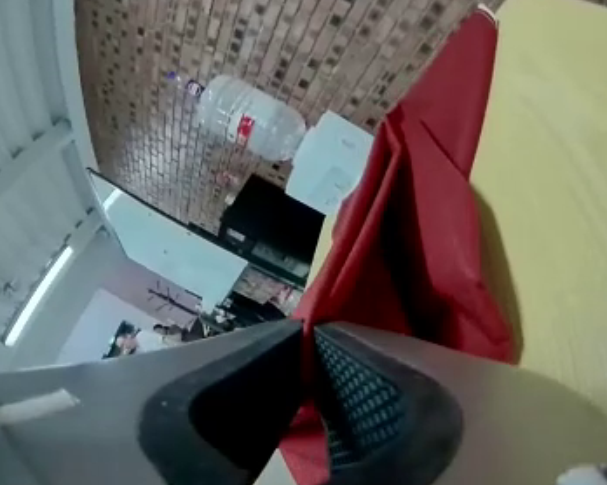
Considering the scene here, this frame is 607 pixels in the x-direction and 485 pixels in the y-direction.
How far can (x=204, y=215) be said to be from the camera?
2.16 metres

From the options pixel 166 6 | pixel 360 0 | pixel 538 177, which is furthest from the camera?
pixel 166 6

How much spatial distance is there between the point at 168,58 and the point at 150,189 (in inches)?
50.70

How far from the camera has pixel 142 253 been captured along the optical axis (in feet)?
5.72

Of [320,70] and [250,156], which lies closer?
[320,70]

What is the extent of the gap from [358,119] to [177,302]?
10.842ft

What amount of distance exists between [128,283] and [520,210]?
426.3 cm

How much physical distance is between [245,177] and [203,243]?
25.08 inches

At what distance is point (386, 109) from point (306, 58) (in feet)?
1.38

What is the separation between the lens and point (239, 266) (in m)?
1.26

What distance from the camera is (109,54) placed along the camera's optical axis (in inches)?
43.46

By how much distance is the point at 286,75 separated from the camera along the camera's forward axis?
1027mm

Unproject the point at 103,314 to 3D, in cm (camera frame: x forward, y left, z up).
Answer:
(365.8, 312.2, -124.7)

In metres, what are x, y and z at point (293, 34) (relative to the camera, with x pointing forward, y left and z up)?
(0.866, 0.045, 0.839)

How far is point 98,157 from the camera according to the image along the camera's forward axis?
1.96 m

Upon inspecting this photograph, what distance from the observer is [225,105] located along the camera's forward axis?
2.932 ft

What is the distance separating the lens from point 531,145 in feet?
0.54

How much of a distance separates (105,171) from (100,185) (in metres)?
1.41

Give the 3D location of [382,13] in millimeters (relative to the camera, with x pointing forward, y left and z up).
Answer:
(719, -294, 829)

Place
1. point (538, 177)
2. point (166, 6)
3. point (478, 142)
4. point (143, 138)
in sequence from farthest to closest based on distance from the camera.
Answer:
point (143, 138)
point (166, 6)
point (478, 142)
point (538, 177)

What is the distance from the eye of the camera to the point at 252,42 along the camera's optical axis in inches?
36.67

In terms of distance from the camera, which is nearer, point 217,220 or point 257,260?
point 257,260

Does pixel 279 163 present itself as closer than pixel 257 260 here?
No
